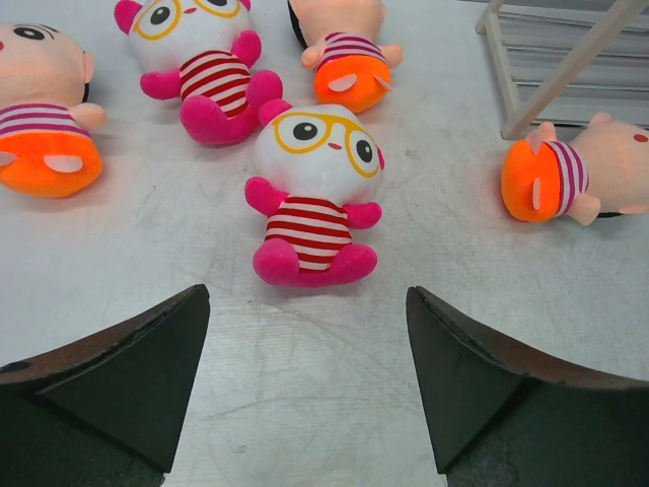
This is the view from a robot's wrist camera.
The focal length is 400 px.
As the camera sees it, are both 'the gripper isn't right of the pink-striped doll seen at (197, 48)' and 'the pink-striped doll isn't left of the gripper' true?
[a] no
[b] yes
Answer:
[a]
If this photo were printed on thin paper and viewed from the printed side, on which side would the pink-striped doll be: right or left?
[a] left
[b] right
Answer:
[a]
